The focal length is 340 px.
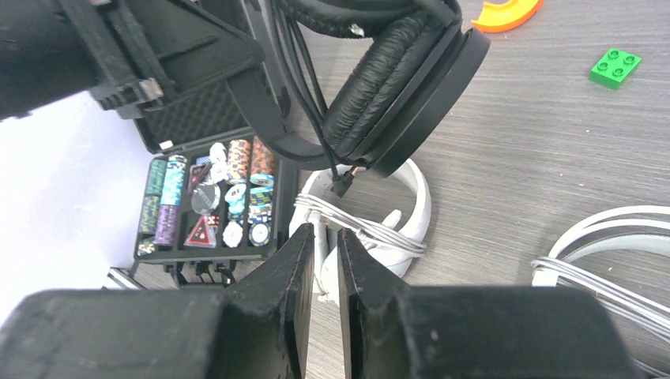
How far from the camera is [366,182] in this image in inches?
19.70

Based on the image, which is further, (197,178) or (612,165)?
(197,178)

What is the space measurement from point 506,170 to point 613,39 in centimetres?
19.3

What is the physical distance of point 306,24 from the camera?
0.381 feet

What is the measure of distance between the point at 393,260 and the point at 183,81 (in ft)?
0.915

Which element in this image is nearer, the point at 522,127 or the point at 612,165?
the point at 612,165

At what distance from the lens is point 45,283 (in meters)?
0.646

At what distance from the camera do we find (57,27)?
0.490 feet

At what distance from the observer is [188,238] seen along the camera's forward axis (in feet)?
1.889

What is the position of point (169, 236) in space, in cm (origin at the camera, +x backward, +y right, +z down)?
(-59.0, -28.0, 7.4)

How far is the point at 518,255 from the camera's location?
385 millimetres

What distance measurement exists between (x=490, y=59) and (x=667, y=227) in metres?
0.276

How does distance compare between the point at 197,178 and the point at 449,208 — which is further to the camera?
the point at 197,178

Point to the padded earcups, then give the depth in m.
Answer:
[396,88], 0.106 m

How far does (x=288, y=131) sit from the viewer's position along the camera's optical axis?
23.3 cm

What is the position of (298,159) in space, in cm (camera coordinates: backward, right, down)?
(-20.8, -2.0, -2.1)

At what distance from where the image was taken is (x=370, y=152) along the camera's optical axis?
12.7 centimetres

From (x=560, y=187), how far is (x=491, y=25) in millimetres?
237
